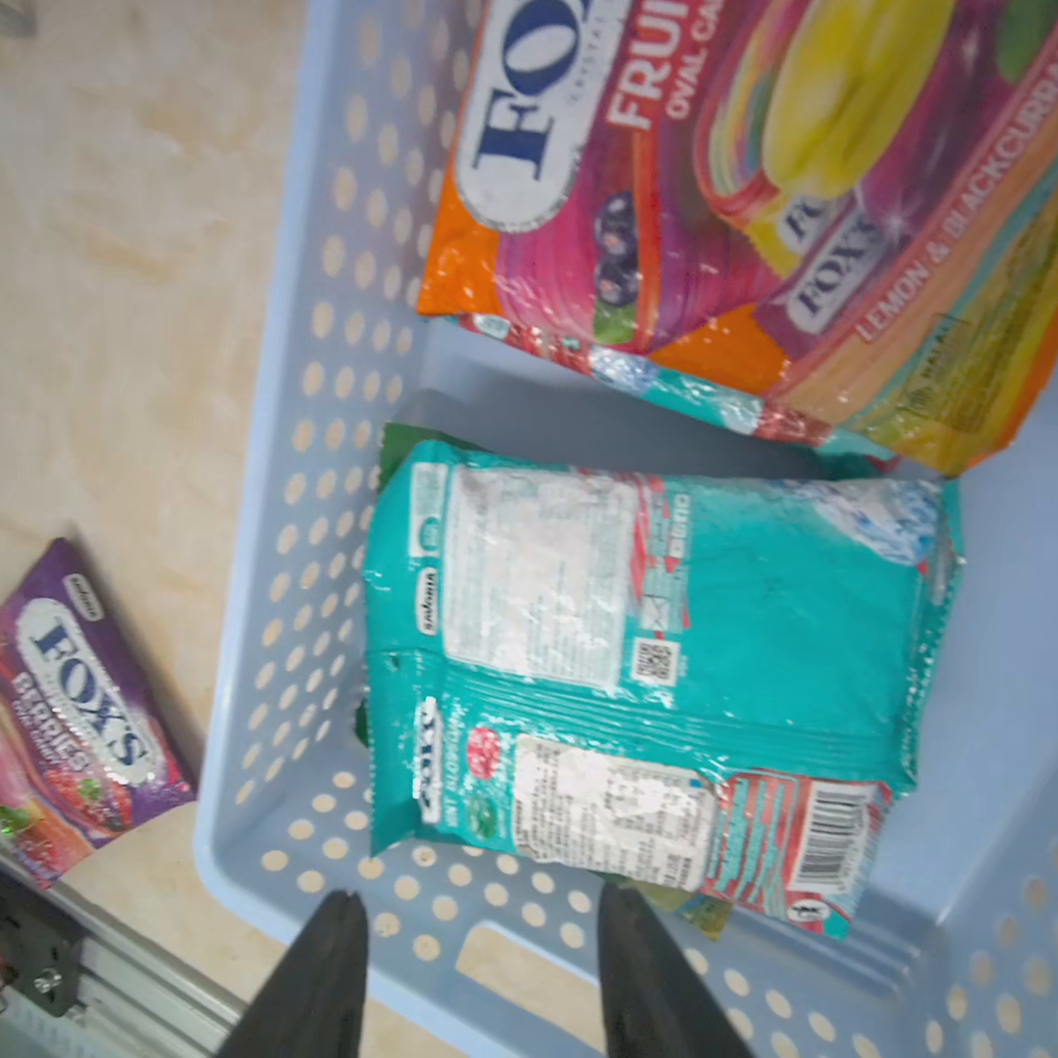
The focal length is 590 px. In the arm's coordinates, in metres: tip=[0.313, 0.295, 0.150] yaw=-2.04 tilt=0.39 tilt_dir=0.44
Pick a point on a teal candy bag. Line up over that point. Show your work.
Teal candy bag: pixel (658, 634)
Spot straight below the gripper: (574, 689)
Offset right in the image ~ 0.021 m
Offset up in the image ~ 0.018 m
Image right, in the arm's axes = (cos(yaw), sin(yaw)) = (cos(-2.04), sin(-2.04)) = (-0.452, -0.892)
Image up, in the arm's axes = (-sin(yaw), cos(yaw)) = (0.892, -0.452)
Move = offset right * image right + offset up * image up = 0.021 * (-0.452, -0.892) + 0.018 * (0.892, -0.452) = (0.007, -0.027) m
New position = tip + move = (0.313, 0.295) + (0.007, -0.027) = (0.320, 0.268) m
Length of the move = sqrt(0.007**2 + (-0.027)**2) = 0.028 m
Already lined up (within 0.02 m)? 0.028 >= 0.02, so no
